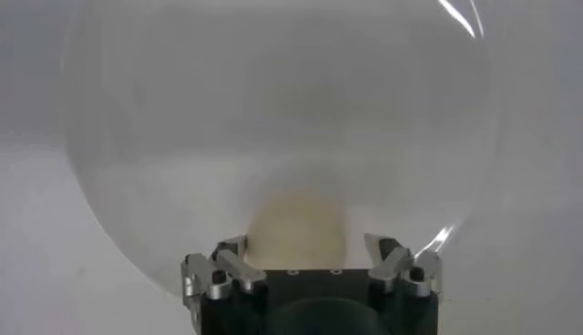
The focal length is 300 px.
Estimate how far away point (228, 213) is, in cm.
22.8
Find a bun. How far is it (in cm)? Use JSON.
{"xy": [300, 232], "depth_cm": 23.9}
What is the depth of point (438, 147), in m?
0.247
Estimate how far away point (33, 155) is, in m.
0.204
